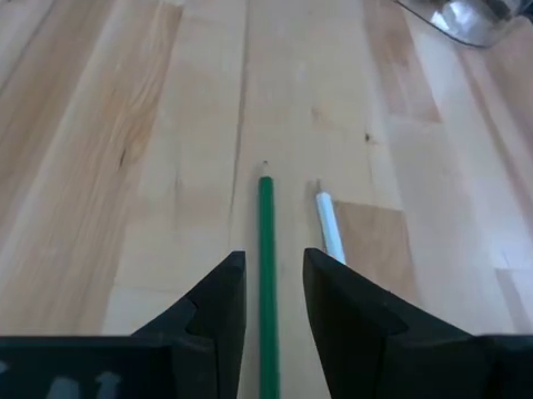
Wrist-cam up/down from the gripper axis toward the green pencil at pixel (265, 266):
down
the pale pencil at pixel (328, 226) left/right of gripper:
right
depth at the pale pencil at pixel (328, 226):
0.167 m
